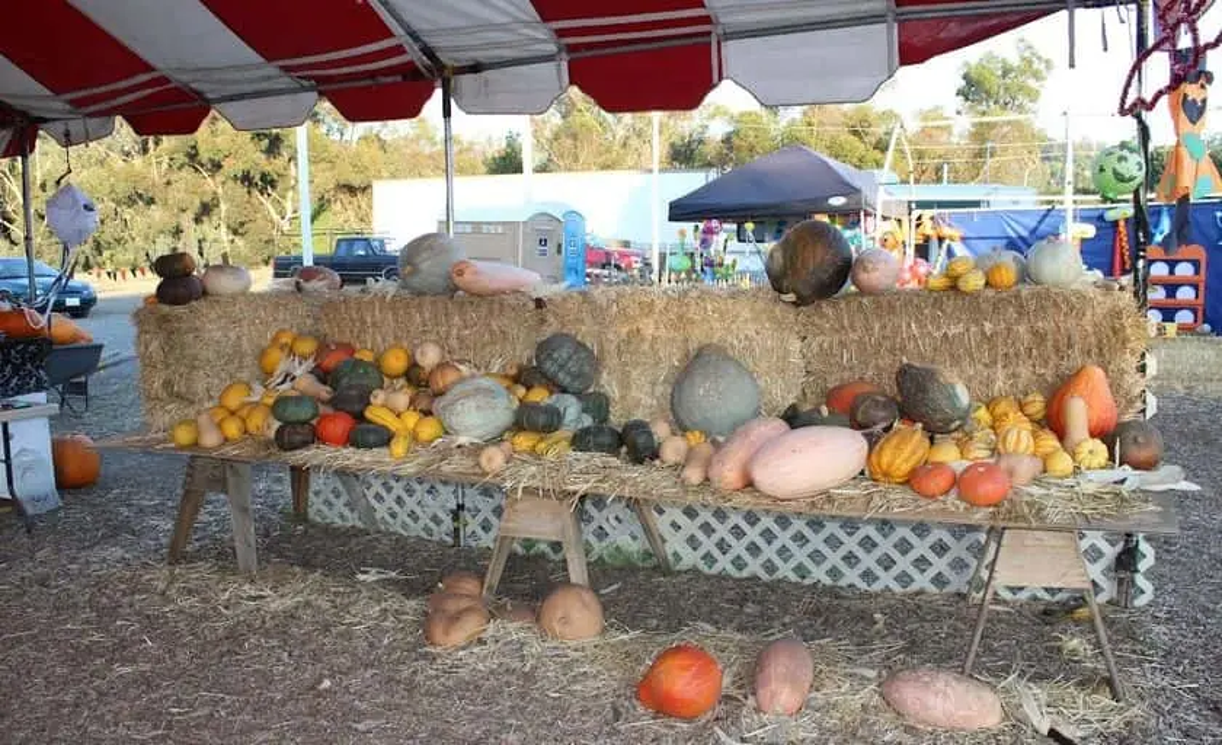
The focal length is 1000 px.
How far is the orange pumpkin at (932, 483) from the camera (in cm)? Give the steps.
Opposite edges: (908, 481), (956, 481)
Real size ~ 18.3 cm
Size in pixels = 956 - 908 = 48 px
Distance = focal length * real size / size in pixels = 1000 * 18.3 / 48 = 381.2 cm
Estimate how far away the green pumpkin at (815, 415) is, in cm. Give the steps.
Opposite edges: (783, 419), (847, 416)
Real size ~ 29.3 cm
Size in pixels = sqrt((847 - 783)**2 + (419 - 416)**2) = 64 px
Distance = focal length * real size / size in pixels = 1000 * 29.3 / 64 = 457.8 cm
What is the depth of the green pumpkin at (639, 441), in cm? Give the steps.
Opposite edges: (639, 419), (639, 464)
Real size ~ 20.7 cm
Size in pixels = 464 - 419 = 45 px
Distance = focal length * real size / size in pixels = 1000 * 20.7 / 45 = 460.0 cm
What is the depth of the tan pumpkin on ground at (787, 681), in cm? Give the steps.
Opposite edges: (787, 637), (787, 716)
Real size ~ 28.3 cm
Size in pixels = 716 - 637 = 79 px
Distance = focal length * real size / size in pixels = 1000 * 28.3 / 79 = 358.2 cm
